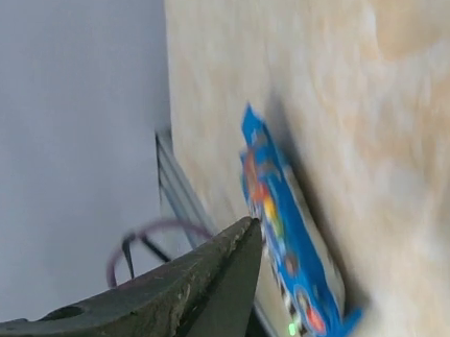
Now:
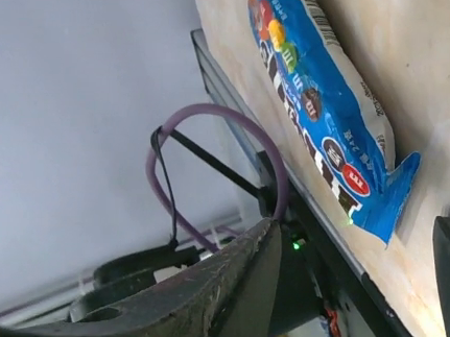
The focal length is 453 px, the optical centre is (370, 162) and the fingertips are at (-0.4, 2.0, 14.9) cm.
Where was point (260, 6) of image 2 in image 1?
[259, 186]
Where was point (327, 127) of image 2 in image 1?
[300, 283]
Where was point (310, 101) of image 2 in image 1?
[290, 263]
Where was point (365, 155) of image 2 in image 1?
[326, 305]
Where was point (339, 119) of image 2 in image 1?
[310, 280]
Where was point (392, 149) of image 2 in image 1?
[342, 301]
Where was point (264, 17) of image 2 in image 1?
[261, 194]
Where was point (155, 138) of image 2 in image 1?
[126, 244]
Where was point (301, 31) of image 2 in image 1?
[289, 213]
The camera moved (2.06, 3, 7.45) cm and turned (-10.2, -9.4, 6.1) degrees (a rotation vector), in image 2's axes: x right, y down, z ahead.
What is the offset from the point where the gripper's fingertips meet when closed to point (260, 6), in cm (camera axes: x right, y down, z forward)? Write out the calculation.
Same point in image 1: (259, 186)
Lens distortion: small
Corrected for the turn = (259, 186) rotated by (10.2, 9.4, -6.1) degrees = (334, 113)
Parallax in y = 113 − 6 = 107 px
Pixels from centre = 113 − 162 = -49 px
Depth = (focal length × move down − pixels from centre × move ahead) / parallax = (453 × 3 − (-49) × 7.45) / 107 = (1359 − (-365.05)) / 107 = 1724.05 / 107 = 16.1 cm
Right of the camera = (x − centre x) × depth / focal length = (260 − 370) × 16.1 / 453 = -3.9 cm
Down from the camera = (y − centre y) × depth / focal length = (6 − 162) × 16.1 / 453 = -5.5 cm
From the fingertips = (right, down, depth) − fingertips = (-3.9, -5.5, 16.1) − (-0.4, 2.0, 14.9) = (-3.5, -7.5, 1.2) cm
Is that point where the fingertips would close? no
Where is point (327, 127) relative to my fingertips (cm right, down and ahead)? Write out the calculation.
Same point in image 1: (300, 283)
Lens distortion: small
Corrected for the turn = (300, 283) rotated by (10.2, 9.4, -6.1) degrees = (384, 201)
Parallax in y = 201 − 127 = 74 px
Pixels from centre = 201 − 162 = 39 px
Depth = (focal length × move down − pixels from centre × move ahead) / parallax = (453 × 3 − 39 × 7.45) / 74 = (1359 − 290.55) / 74 = 1068.45 / 74 = 14.4 cm
Right of the camera = (x − centre x) × depth / focal length = (327 − 370) × 14.4 / 453 = -1.4 cm
Down from the camera = (y − centre y) × depth / focal length = (127 − 162) × 14.4 / 453 = -1.1 cm
From the fingertips = (right, down, depth) − fingertips = (-1.4, -1.1, 14.4) − (-0.4, 2.0, 14.9) = (-1.0, -3.1, -0.5) cm
Is that point where the fingertips would close? no
